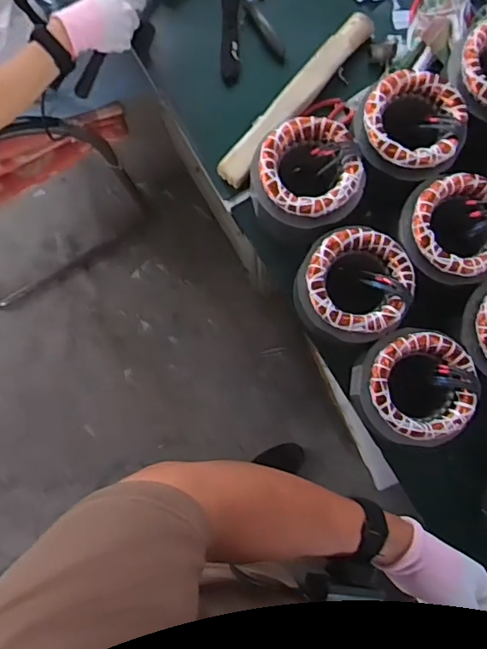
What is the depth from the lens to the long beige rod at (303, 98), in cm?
81.6
